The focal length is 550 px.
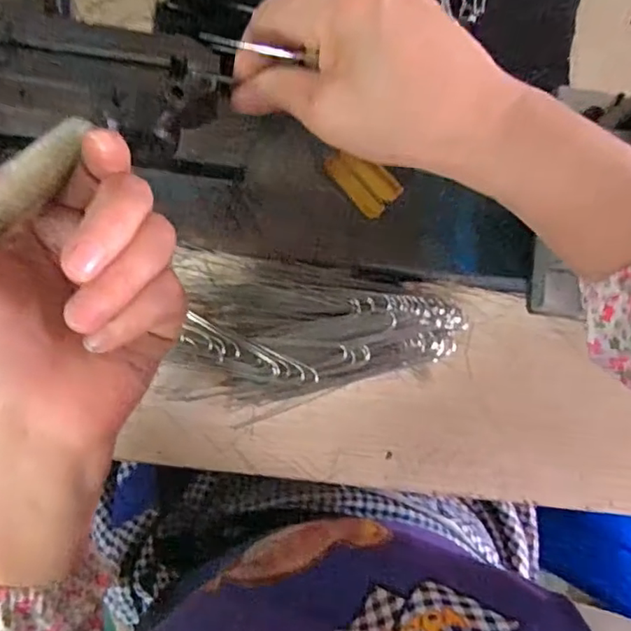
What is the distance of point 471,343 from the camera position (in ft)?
1.442

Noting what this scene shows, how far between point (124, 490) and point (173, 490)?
0.057 m

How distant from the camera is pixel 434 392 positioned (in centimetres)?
43.5

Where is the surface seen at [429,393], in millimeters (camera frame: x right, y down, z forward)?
(87, 61, 434)

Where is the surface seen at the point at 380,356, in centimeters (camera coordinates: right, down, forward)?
(4.6, 3.0, 40.4)

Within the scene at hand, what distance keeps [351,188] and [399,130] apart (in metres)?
0.153

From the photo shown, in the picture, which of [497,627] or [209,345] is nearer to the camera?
[497,627]

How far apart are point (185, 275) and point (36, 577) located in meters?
0.226

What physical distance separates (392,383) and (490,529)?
6.24 inches

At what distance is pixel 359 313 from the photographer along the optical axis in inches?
15.91

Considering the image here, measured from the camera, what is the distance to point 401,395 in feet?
1.401

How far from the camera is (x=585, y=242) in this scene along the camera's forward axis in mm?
250

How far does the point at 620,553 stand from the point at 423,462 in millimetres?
296

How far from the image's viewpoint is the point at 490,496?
1.424 ft

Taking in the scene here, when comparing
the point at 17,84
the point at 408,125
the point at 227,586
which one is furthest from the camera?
the point at 227,586

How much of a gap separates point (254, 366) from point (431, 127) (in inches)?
8.67

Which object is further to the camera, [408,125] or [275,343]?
[275,343]

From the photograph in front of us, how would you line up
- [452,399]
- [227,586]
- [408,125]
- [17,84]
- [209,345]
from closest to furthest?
[408,125], [17,84], [227,586], [209,345], [452,399]

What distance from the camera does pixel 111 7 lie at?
0.423 meters

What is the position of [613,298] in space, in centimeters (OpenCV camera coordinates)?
(12.5, -0.7, 24.4)

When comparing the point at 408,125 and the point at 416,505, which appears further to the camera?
the point at 416,505

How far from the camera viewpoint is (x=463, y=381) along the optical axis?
0.440m

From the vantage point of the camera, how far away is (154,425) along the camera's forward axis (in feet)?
1.294
